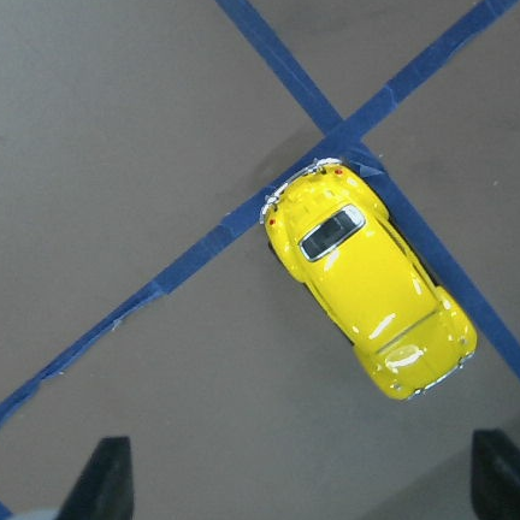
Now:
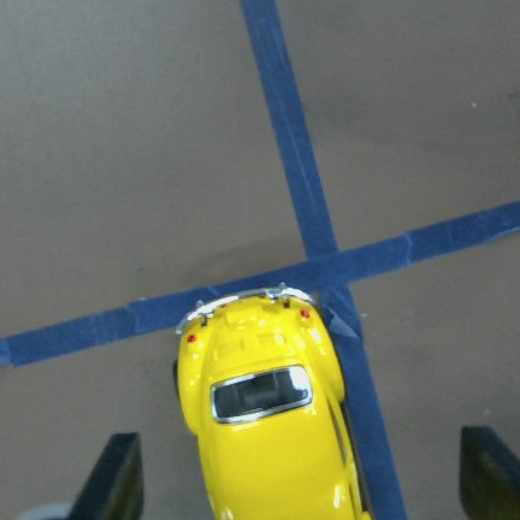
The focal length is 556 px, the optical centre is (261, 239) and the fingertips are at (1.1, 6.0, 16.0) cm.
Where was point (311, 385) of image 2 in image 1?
[361, 213]
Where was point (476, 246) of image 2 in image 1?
[438, 69]
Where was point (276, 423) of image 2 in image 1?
[348, 245]
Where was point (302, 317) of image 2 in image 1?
[338, 174]
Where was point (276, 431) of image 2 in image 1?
[350, 251]
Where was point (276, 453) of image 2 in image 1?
[357, 264]
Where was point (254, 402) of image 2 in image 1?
[329, 240]
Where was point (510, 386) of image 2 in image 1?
[505, 157]
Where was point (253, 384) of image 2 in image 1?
[323, 230]
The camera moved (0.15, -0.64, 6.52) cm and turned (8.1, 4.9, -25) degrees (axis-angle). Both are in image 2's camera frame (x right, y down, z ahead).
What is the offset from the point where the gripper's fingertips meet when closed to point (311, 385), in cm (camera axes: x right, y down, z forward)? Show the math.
Match in image 1: (361, 213)
Lens distortion: small
Without the rotation = (361, 213) rotated by (-8.1, -4.9, 25) degrees = (299, 324)
Parallax in y = 324 − 385 = -61 px
Pixels from centre = 324 − 239 = 85 px
Depth = (focal length × move down − pixels from centre × move ahead) / parallax = (556 × (-0.64) − 85 × 6.52) / (-61) = (-355.84 − 554.2) / (-61) = -910.04 / (-61) = 14.9 cm
Right of the camera = (x − centre x) × depth / focal length = (311 − 261) × 14.9 / 556 = 1.3 cm
Down from the camera = (y − centre y) × depth / focal length = (385 − 239) × 14.9 / 556 = 3.9 cm
Offset = (right, down, depth) − fingertips = (1.3, 3.9, 14.9) − (1.1, 6.0, 16.0) = (0.2, -2.1, -1.1) cm
If I closed now, would that point be between the fingertips? no
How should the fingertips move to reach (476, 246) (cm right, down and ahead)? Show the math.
Match in image 1: (438, 69)
Lens distortion: small
Without the rotation = (438, 69) rotated by (-8.1, -4.9, 25) degrees = (421, 228)
Parallax in x = 421 − 476 = -55 px
Pixels from centre = 421 − 261 = 160 px
Depth = (focal length × move right − pixels from centre × move ahead) / parallax = (556 × 0.15 − 160 × 6.52) / (-55) = (83.4 − 1043.2) / (-55) = -959.8 / (-55) = 17.5 cm
Right of the camera = (x − centre x) × depth / focal length = (476 − 261) × 17.5 / 556 = 6.8 cm
Down from the camera = (y − centre y) × depth / focal length = (246 − 239) × 17.5 / 556 = 0.2 cm
Offset = (right, down, depth) − fingertips = (6.8, 0.2, 17.5) − (1.1, 6.0, 16.0) = (5.7, -5.8, 1.5) cm
If I closed now, would that point be between the fingertips? no
